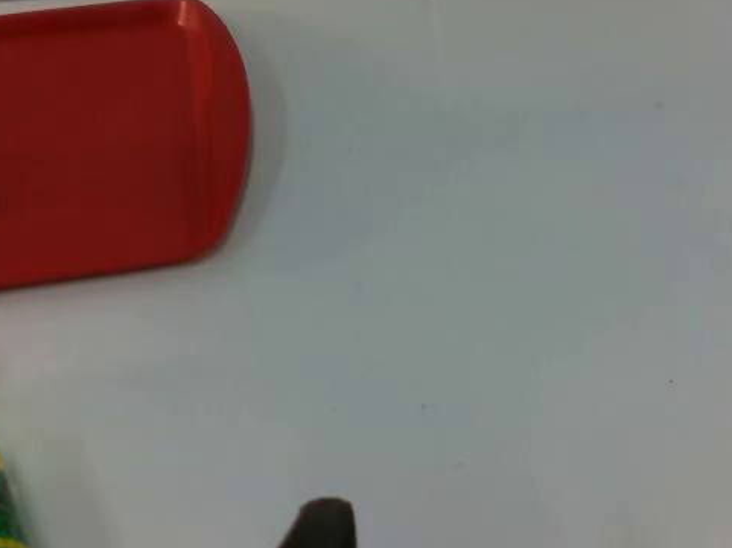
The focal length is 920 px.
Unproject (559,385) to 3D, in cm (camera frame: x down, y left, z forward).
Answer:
(5.7, -9.8, 46.4)

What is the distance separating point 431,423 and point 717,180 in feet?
0.804

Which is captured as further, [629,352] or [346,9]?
[346,9]

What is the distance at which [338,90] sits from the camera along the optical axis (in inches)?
24.95

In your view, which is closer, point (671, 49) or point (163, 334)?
point (163, 334)

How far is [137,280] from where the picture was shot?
52.6 centimetres

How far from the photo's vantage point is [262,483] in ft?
1.433

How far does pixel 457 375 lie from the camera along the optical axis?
47.2cm

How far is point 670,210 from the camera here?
54.3 cm

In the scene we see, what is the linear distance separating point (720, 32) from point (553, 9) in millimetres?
118

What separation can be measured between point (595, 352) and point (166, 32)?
39.2cm

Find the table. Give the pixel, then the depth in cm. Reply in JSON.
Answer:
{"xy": [597, 296], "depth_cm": 50.3}

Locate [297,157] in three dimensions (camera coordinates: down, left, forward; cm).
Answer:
(-7.3, 4.3, 59.0)

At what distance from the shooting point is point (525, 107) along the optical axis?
61.3cm

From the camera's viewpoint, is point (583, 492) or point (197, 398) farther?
point (197, 398)

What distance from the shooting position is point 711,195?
55.0 cm

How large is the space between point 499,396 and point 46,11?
44.4 cm

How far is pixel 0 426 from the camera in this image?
18.33 inches
